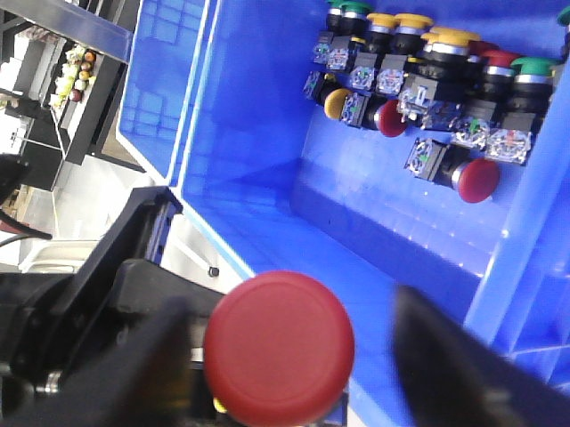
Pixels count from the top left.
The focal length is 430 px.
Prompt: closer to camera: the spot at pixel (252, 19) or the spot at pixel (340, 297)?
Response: the spot at pixel (340, 297)

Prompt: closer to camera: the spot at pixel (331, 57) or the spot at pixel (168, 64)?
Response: the spot at pixel (331, 57)

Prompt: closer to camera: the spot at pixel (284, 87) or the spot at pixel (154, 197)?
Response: the spot at pixel (154, 197)

